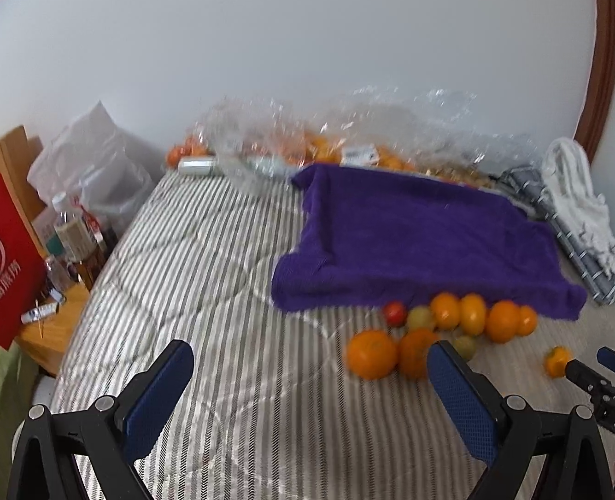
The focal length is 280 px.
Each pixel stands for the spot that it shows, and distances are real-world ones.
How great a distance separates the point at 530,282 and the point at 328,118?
15.59 inches

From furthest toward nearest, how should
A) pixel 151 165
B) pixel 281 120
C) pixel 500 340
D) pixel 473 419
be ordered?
pixel 151 165 > pixel 281 120 > pixel 500 340 > pixel 473 419

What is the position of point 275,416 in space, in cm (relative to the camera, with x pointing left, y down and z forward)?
(2.3, 11.8, 17.6)

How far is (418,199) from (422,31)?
0.327 m

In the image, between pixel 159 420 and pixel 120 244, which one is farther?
pixel 120 244

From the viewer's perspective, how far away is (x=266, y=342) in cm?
22.1

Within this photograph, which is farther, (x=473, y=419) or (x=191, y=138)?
(x=191, y=138)

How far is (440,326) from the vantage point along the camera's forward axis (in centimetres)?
22.7

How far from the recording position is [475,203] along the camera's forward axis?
0.388 m

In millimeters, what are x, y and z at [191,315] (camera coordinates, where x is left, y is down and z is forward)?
(104, 58, 234)

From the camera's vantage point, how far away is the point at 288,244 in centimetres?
31.0

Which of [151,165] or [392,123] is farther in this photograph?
[151,165]

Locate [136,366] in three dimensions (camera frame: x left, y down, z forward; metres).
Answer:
(0.142, 0.094, 0.189)

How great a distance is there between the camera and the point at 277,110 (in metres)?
0.416

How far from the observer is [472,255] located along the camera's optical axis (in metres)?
0.314

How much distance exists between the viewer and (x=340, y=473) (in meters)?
0.144

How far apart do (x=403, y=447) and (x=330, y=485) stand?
0.193 feet

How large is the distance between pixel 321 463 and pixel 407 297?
159 millimetres

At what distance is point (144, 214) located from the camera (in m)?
0.340

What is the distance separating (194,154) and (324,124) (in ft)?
0.717

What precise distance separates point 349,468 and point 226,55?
22.93 inches

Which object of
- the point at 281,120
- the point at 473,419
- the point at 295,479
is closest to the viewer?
the point at 473,419

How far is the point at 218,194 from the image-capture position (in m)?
0.379
